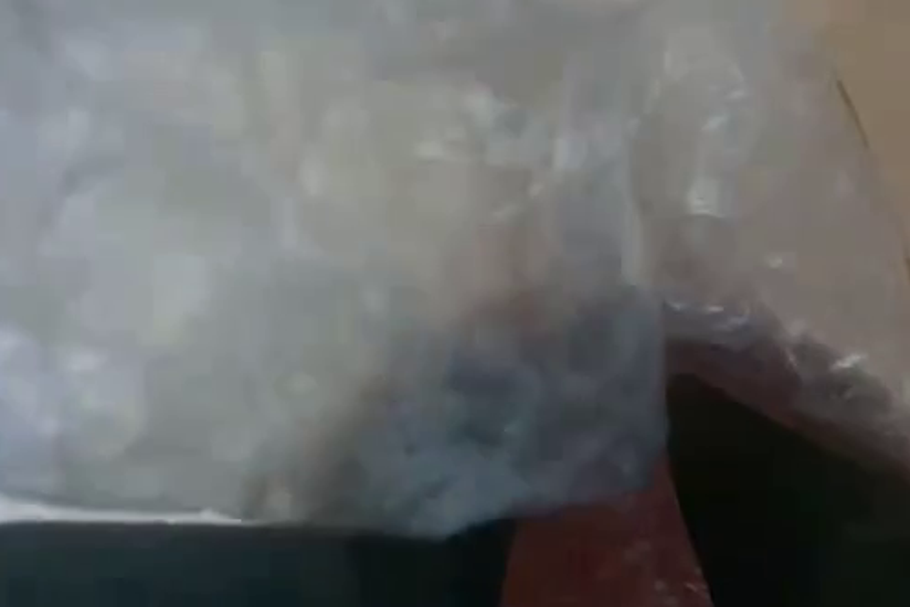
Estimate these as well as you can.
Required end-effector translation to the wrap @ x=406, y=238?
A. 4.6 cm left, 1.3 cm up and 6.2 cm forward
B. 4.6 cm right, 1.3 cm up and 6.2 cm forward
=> A
